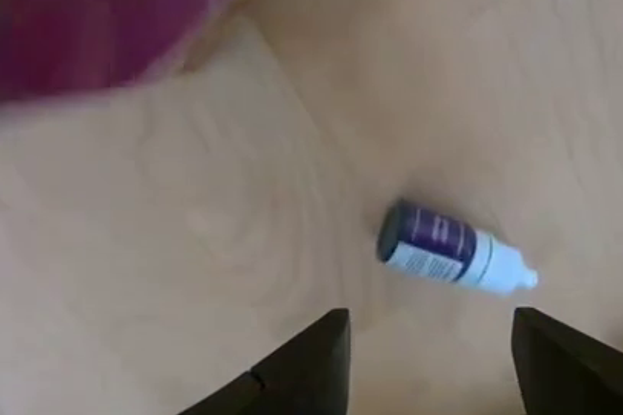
Judging by the image, how wide do you think the tiny bottle is? -> 1.7 centimeters
